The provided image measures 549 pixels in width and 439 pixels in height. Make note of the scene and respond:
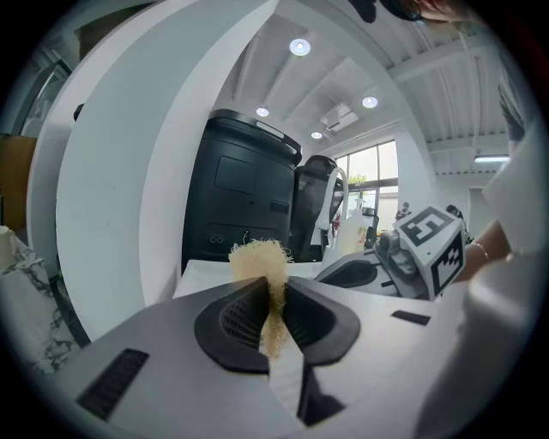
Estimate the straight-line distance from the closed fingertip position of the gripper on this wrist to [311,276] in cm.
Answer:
37.1

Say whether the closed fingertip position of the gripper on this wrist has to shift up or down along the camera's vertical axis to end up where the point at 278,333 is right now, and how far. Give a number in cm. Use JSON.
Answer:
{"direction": "down", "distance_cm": 5.6}

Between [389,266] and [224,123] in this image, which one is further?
[224,123]

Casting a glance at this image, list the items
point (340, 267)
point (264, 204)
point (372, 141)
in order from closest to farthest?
point (340, 267) → point (264, 204) → point (372, 141)

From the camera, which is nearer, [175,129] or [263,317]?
[263,317]

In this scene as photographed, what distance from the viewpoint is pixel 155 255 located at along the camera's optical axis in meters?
0.173

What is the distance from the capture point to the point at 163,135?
13.4cm

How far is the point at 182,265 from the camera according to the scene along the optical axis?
390mm

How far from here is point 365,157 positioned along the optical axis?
14.143ft

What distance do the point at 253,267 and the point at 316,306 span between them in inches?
2.16

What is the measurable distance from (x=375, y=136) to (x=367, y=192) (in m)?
2.137

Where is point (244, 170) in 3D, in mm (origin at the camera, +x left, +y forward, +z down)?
(108, 485, -177)

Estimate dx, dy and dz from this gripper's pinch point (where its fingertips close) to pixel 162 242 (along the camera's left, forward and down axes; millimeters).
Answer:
(219, 91, -1)

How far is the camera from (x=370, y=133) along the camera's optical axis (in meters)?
3.522

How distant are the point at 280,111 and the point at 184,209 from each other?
236.04 inches

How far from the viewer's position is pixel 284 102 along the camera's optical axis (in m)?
4.070

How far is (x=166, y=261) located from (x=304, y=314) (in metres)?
0.295

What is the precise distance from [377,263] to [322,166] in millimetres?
857

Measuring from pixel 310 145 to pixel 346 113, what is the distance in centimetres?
206.3

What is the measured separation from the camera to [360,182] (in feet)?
15.037

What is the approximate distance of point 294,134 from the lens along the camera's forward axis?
16.705 feet

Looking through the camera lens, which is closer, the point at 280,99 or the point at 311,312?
the point at 311,312

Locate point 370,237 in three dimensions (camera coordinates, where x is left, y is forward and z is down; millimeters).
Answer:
(-1993, 2253, 448)

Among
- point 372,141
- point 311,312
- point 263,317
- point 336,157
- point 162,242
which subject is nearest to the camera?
point 311,312

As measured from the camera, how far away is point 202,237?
425mm

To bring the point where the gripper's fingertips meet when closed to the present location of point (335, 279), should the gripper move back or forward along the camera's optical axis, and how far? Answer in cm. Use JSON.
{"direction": "forward", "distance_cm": 4.9}

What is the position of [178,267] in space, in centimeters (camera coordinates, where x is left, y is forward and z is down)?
(27.2, 31.1, 15.3)
